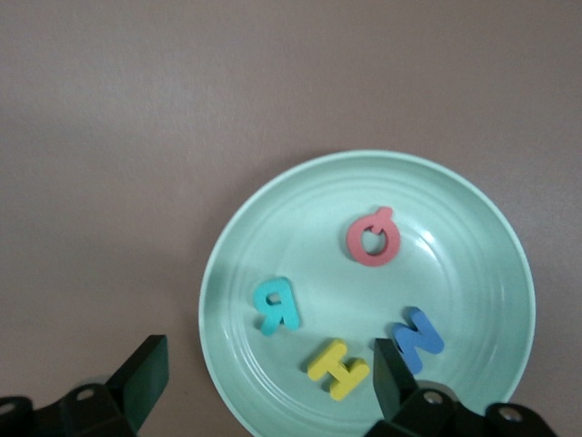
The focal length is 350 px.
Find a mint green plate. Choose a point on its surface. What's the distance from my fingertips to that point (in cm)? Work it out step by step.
Where the fingertips would meet: at (271, 355), depth: about 16.4 cm
Mint green plate: at (273, 227), depth: about 22.1 cm
Ahead = object depth - fingertip depth = 22.1 - 16.4 = 5.7 cm
Right of the fingertips: about -0.3 cm
Down from the fingertips: about -5.9 cm
Distance = sqrt(ahead^2 + right^2 + down^2) = sqrt(5.7^2 + (-0.3)^2 + (-5.9)^2) = 8.2 cm
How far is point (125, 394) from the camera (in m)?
0.114
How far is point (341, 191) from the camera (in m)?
0.219
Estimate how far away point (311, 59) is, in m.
0.219
